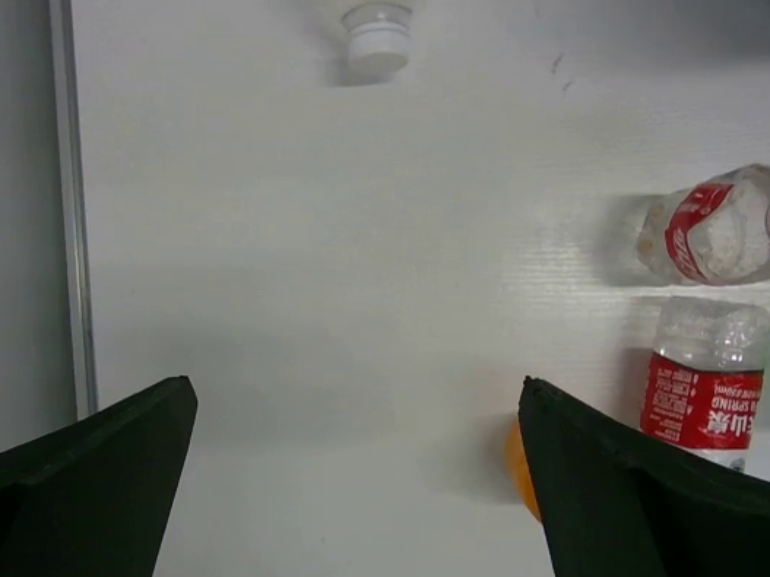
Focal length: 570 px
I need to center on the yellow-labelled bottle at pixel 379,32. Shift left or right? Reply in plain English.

The yellow-labelled bottle at pixel 379,32? right.

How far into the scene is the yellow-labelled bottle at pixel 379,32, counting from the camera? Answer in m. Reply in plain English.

It's about 0.357 m away.

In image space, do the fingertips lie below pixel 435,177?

Yes.

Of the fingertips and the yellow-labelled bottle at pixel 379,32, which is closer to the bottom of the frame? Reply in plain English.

The fingertips are nearer the bottom of the frame than the yellow-labelled bottle at pixel 379,32.

